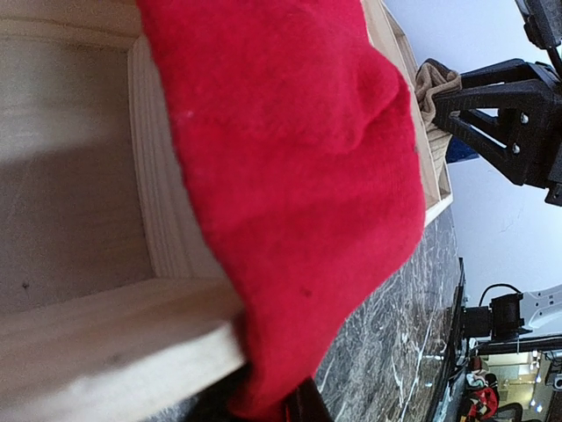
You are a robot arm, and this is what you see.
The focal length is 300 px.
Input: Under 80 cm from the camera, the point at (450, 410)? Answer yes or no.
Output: yes
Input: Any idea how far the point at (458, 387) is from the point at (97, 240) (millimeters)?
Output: 743 mm
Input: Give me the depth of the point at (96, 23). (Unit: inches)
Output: 2.5 in
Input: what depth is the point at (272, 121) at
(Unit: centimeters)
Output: 6.0 cm
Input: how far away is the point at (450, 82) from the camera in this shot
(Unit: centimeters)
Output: 16.3 cm
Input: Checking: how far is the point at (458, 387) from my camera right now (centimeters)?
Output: 50.9 cm
